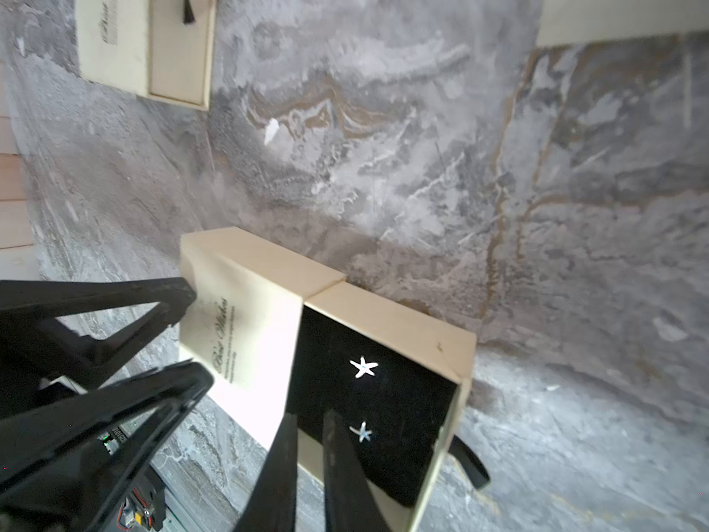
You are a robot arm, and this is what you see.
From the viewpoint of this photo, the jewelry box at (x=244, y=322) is 0.126 m away.
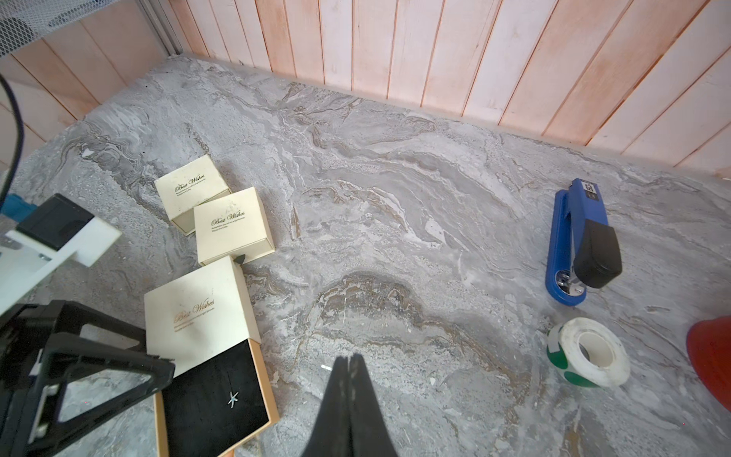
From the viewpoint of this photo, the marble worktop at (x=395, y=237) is 0.336 m away.
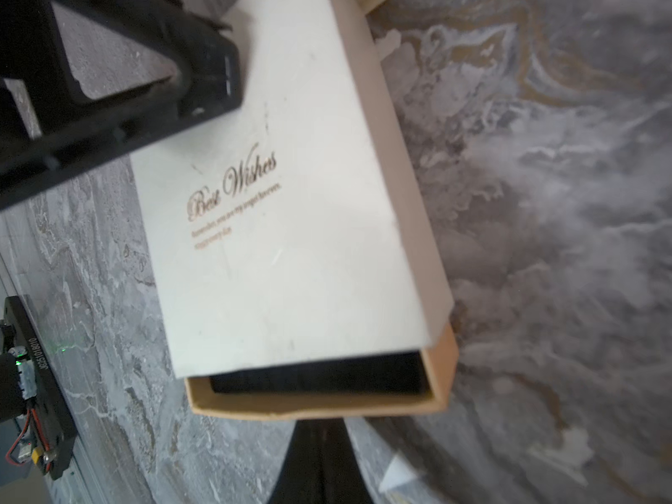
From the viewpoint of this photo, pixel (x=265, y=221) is 0.077 m away.
